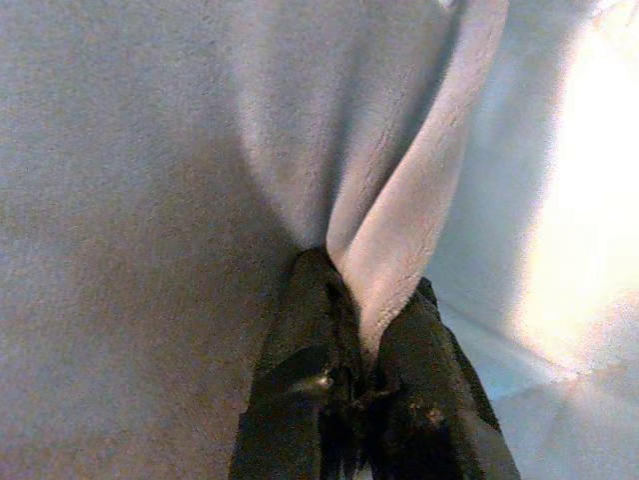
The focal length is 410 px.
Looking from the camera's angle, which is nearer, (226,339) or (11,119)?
(11,119)

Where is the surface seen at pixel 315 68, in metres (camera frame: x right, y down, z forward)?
(-0.001, -0.030, 0.072)

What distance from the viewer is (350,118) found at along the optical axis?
75mm

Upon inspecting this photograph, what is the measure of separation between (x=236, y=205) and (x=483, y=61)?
5.4 cm

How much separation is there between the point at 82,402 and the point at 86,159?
46 mm

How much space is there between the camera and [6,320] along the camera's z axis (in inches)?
2.78

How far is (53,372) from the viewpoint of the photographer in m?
0.075

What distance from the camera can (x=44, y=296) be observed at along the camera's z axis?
0.072 meters

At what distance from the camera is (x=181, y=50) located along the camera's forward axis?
0.070 meters

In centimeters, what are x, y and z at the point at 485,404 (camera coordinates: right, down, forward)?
(2.5, 2.5, 6.0)

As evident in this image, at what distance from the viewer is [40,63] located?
0.220 feet

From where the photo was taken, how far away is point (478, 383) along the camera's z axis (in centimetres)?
6.3

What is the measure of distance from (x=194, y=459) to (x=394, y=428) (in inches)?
1.91

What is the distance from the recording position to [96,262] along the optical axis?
2.88 inches

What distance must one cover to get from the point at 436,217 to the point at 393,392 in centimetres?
3.0

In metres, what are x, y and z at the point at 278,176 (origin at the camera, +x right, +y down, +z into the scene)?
(-0.008, -0.012, 0.079)

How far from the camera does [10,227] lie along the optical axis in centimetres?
6.8

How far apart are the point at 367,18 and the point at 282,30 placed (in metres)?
0.015
